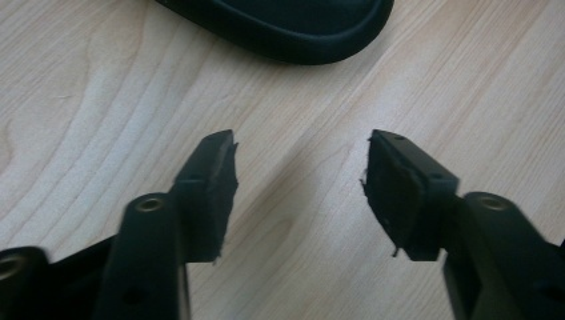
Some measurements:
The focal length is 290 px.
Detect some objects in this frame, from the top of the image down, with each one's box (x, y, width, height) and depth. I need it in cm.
1. black plastic object: [157, 0, 236, 64]; 12.9 cm
2. black plastic object: [364, 131, 94, 130]; 9.4 cm

